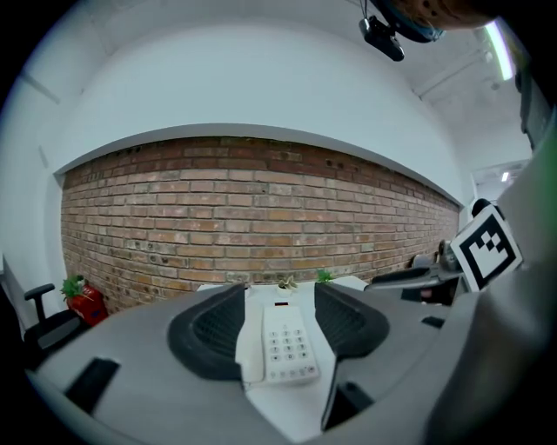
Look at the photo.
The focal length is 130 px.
how far is the surface at x=197, y=260 from the surface at x=171, y=292 in real life
=> It's about 24.1 centimetres.
the surface at x=238, y=249 further than 30 centimetres from cam
(yes/no)
=> yes
Which object lies further away from the lens, the surface at x=390, y=181 or the surface at x=171, y=292?
=> The surface at x=390, y=181.
